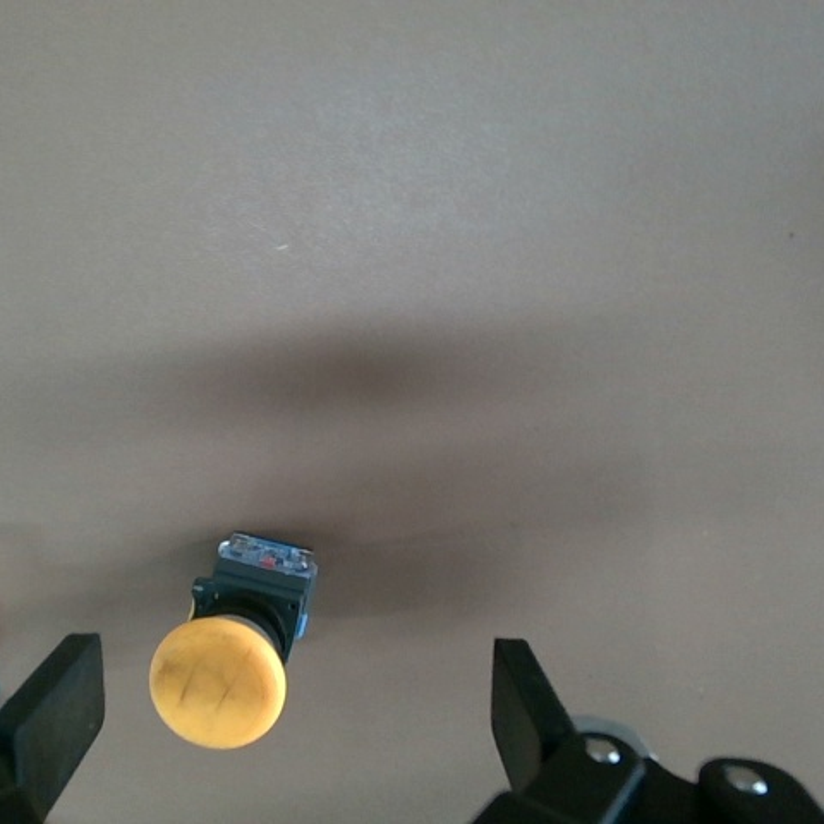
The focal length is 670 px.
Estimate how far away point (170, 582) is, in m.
0.262
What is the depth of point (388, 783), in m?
0.277
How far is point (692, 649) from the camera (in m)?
0.262
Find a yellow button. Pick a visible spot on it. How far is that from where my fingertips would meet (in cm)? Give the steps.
Where the fingertips would meet: at (303, 656), depth ≈ 16.4 cm
Yellow button: at (215, 673), depth ≈ 18.1 cm
Forward = object depth − fingertip depth = 18.1 − 16.4 = 1.7 cm
Right of the fingertips ≈ -2.5 cm
Down from the fingertips ≈ 1.1 cm
Straight-line distance = √(forward² + right² + down²) = √(1.7² + (-2.5)² + 1.1²) = 3.2 cm
